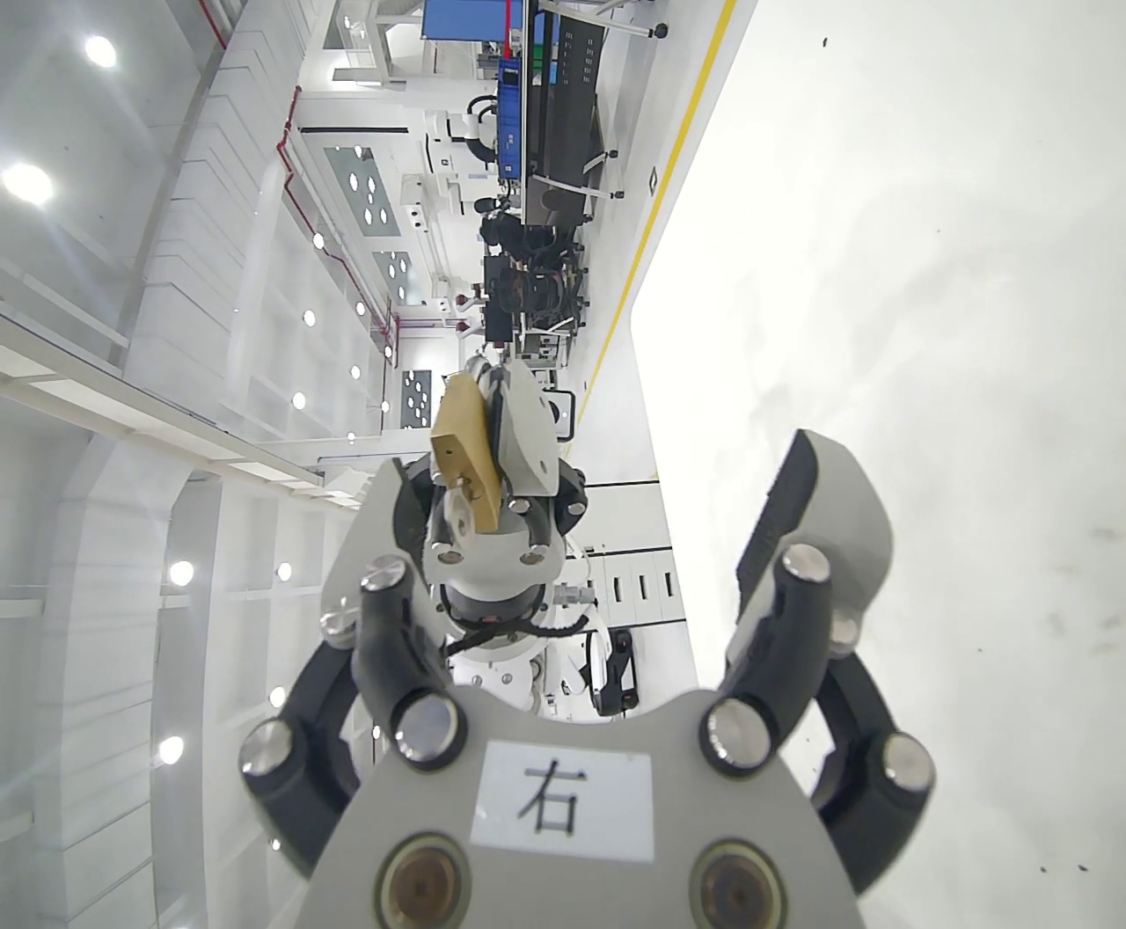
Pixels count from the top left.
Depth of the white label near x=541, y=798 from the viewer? 50mm from the camera.
